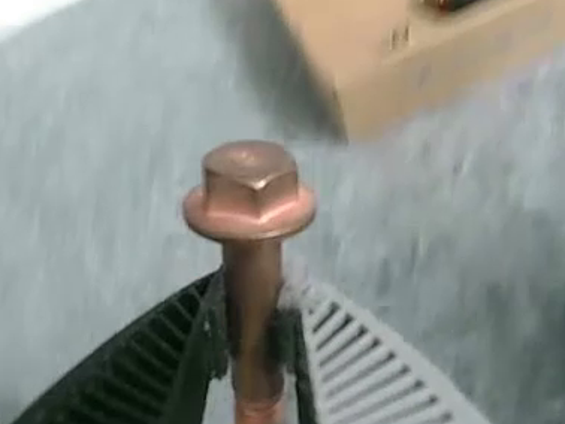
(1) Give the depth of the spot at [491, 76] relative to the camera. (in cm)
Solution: Close to 36.2 cm.
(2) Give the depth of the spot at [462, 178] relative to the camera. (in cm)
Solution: Close to 34.0 cm.
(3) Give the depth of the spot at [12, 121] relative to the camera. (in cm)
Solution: Close to 43.2 cm.
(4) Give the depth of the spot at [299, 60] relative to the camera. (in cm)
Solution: Close to 40.4 cm.
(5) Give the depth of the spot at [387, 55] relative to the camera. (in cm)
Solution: Close to 32.6 cm.
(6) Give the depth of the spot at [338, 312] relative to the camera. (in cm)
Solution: Close to 11.3 cm.
